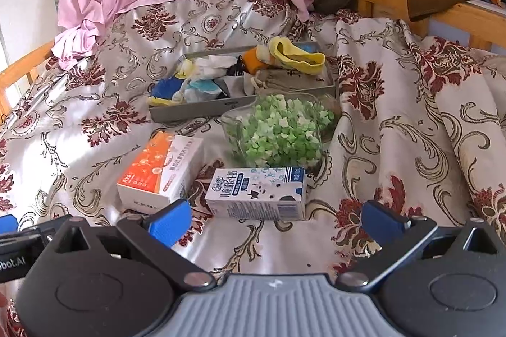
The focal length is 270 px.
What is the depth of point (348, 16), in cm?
64.3
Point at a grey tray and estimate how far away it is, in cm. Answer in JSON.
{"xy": [201, 108], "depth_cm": 46.2}
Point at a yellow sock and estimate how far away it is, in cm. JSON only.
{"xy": [302, 57], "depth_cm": 43.1}
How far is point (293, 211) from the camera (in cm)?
27.9
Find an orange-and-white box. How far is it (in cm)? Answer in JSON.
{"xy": [158, 172], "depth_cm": 30.7}
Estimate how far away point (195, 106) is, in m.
0.461
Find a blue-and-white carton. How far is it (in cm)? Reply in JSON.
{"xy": [257, 193], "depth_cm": 28.7}
